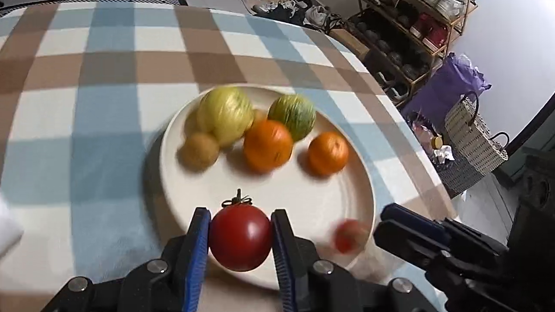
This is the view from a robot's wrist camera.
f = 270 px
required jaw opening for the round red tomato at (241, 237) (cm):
3.0
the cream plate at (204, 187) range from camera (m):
0.207
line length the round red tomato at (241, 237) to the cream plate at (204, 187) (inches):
4.2
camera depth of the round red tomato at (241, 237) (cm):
10.5
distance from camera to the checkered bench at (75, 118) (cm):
20.8
